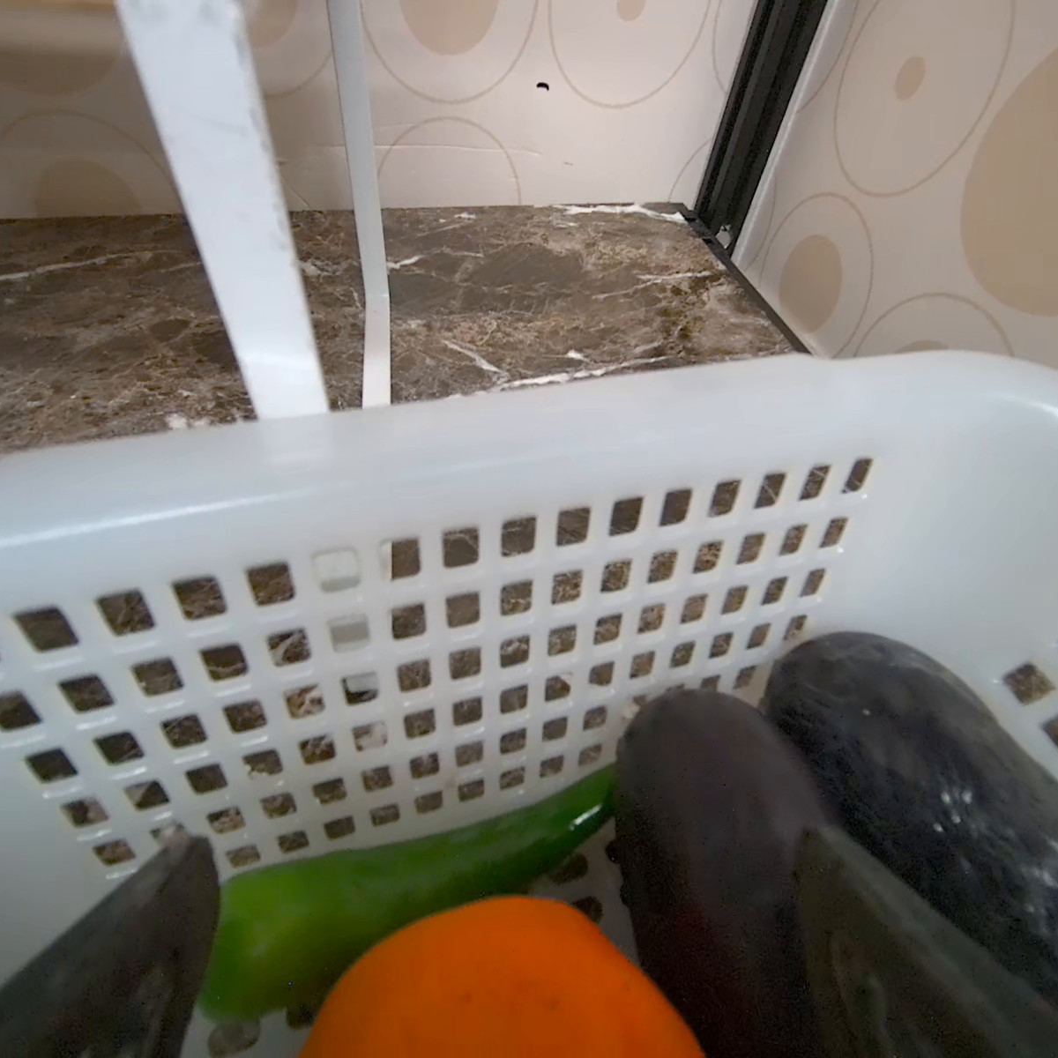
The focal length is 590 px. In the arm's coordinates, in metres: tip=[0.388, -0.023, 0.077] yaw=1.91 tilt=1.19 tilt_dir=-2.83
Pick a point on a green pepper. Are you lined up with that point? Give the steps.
Green pepper: pixel (393, 871)
Going straight down, the gripper lands at: (496, 878)
Offset right in the image ≈ -0.021 m
Offset up in the image ≈ 0.007 m
Image right, in the arm's axes = (cos(yaw), sin(yaw)) = (cos(1.91), sin(1.91)) = (-0.333, 0.943)
Image up, in the arm's axes = (-sin(yaw), cos(yaw)) = (-0.943, -0.333)
Move = offset right · image right + offset up · image up = -0.021 · (-0.333, 0.943) + 0.007 · (-0.943, -0.333) = (0.000, -0.022) m
New position = tip + move = (0.388, -0.023) + (0.000, -0.022) = (0.388, -0.045) m
Distance to move = √(0.000² + (-0.022)²) = 0.022 m
Lined up (within 0.02 m)? 0.022 ≥ 0.02, so no
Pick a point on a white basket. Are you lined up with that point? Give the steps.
White basket: pixel (486, 477)
Going straight down, the gripper lands at: (496, 878)
Offset right in the image ≈ -0.005 m
Offset up in the image ≈ 0.044 m
Image right, in the arm's axes = (cos(yaw), sin(yaw)) = (cos(1.91), sin(1.91)) = (-0.333, 0.943)
Image up, in the arm's axes = (-sin(yaw), cos(yaw)) = (-0.943, -0.333)
Move = offset right · image right + offset up · image up = -0.005 · (-0.333, 0.943) + 0.044 · (-0.943, -0.333) = (-0.040, -0.019) m
New position = tip + move = (0.388, -0.023) + (-0.040, -0.019) = (0.348, -0.042) m
Distance to move = √((-0.040)² + (-0.019)²) = 0.044 m
Lined up (within 0.02 m)? 0.044 ≥ 0.02, so no
